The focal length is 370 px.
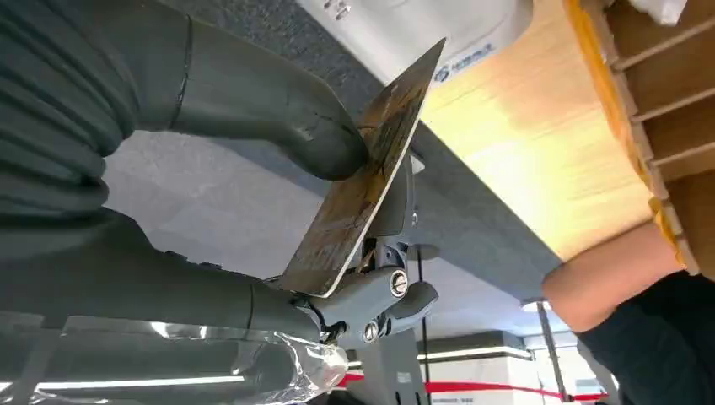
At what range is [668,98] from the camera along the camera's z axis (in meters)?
0.15

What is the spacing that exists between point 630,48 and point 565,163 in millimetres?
216

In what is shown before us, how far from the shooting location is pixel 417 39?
18.8cm

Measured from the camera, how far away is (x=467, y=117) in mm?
282

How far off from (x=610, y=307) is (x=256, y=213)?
6.019 feet

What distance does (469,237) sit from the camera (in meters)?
2.40

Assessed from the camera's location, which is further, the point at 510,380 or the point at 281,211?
the point at 510,380

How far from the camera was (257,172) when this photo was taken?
5.654 ft

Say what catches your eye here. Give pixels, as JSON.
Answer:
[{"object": "card", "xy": [362, 180]}]

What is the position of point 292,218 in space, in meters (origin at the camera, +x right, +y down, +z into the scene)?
(-0.390, 0.082, 2.155)

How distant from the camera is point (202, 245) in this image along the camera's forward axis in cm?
251.6

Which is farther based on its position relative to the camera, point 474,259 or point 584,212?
point 474,259

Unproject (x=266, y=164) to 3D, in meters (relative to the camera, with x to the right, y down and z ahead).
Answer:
(-0.417, -0.187, 1.667)

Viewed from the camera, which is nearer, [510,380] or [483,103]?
[483,103]

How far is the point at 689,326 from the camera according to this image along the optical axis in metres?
0.54

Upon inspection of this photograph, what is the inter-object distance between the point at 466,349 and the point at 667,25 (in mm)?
5904

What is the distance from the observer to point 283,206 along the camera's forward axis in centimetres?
202.8

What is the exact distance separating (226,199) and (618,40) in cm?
197.9
